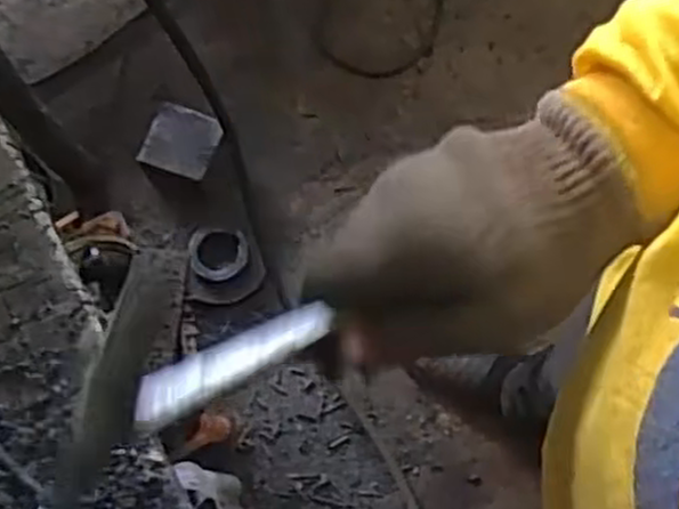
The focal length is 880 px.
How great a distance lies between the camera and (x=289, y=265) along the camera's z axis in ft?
4.17

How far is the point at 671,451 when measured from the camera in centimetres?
25.5

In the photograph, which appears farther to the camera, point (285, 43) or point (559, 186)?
point (285, 43)

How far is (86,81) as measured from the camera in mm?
1344

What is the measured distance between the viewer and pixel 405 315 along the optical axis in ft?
1.05

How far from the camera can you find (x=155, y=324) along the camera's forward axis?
1070 mm

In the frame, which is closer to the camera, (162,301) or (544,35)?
(162,301)

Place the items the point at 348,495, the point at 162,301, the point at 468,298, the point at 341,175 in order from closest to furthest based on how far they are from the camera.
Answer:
the point at 468,298 → the point at 162,301 → the point at 348,495 → the point at 341,175

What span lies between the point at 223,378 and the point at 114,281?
83.9cm

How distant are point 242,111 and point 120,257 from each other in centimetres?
32.4

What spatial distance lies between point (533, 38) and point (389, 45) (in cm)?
22.8

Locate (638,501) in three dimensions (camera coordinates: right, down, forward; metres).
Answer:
(0.091, 0.075, 0.266)

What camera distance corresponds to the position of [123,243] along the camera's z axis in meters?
1.13

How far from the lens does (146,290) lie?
3.564 ft

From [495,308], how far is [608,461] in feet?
0.21

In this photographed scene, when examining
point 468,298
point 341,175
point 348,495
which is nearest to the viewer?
point 468,298

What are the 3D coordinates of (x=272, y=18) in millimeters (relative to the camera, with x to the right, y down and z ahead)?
(-104, -365, 1369)

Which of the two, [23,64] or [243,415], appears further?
[23,64]

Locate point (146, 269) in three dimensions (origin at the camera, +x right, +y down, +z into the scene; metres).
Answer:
(-0.237, 0.019, 1.096)

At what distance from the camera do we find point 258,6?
4.507 ft

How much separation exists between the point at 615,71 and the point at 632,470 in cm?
15.0

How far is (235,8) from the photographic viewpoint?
1368 mm

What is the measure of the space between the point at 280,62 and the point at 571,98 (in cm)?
105.7
